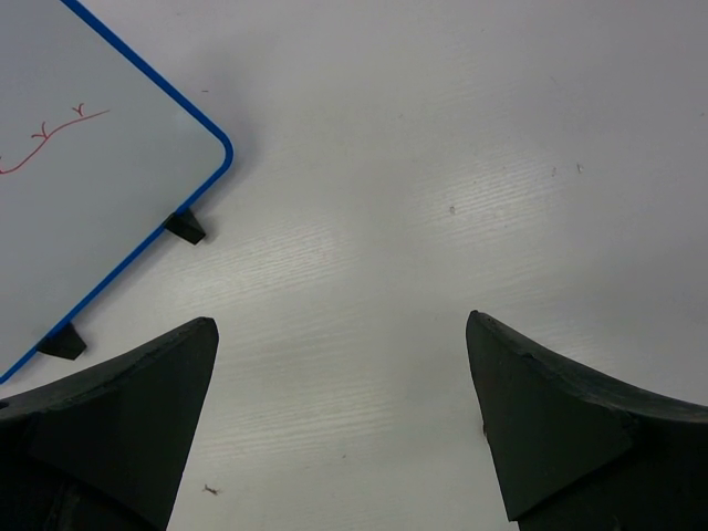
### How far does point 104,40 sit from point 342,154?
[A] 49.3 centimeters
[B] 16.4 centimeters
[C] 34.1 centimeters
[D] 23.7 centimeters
B

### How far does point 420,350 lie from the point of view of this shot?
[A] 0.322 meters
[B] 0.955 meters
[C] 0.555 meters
A

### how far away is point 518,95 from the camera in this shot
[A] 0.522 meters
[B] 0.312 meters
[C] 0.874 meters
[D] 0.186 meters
B

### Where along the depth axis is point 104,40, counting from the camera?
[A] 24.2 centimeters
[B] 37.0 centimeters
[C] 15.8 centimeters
A

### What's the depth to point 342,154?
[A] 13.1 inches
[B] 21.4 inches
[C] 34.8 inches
A

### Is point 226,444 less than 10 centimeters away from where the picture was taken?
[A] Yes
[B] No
B

